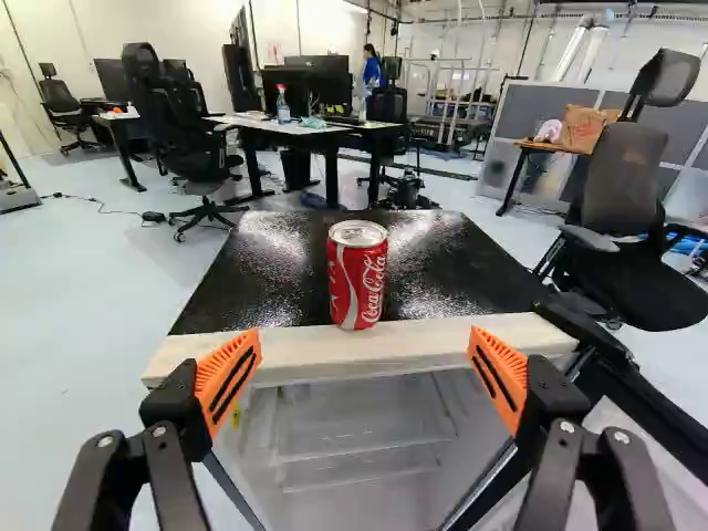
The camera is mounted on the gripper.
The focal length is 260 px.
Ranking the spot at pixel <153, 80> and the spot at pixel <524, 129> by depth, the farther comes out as the spot at pixel <524, 129>.
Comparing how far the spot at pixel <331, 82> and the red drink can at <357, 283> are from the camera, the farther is the spot at pixel <331, 82>.
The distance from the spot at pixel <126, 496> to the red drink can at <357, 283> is 19cm.
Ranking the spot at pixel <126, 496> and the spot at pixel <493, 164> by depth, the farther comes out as the spot at pixel <493, 164>.
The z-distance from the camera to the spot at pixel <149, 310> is 140cm.
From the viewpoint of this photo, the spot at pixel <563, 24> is 501cm away.
